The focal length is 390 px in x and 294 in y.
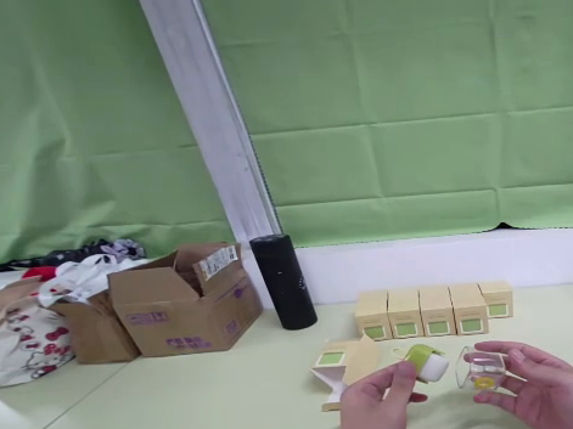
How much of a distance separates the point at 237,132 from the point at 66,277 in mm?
443

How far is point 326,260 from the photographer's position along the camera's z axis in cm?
78.2

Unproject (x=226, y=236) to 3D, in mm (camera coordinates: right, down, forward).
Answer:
(-120, 67, 919)

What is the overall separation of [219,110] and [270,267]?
0.381 m

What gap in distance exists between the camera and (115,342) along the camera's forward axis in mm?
735

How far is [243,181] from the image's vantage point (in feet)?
2.730

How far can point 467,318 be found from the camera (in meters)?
0.537

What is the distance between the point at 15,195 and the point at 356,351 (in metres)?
0.870

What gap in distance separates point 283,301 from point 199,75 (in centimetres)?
52.7

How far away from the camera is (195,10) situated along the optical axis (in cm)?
76.6

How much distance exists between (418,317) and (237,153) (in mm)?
520

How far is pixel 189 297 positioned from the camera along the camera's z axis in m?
0.668

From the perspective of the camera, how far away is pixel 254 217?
855 mm

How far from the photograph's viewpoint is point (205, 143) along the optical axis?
32.81 inches

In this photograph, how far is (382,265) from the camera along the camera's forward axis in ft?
2.478

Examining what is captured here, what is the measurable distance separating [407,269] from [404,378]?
43.9cm

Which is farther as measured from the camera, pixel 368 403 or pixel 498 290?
pixel 498 290

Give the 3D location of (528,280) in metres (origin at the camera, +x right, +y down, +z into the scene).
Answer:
(0.470, 0.167, 0.668)

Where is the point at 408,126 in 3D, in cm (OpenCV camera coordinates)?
(22.9, -22.6, 74.9)
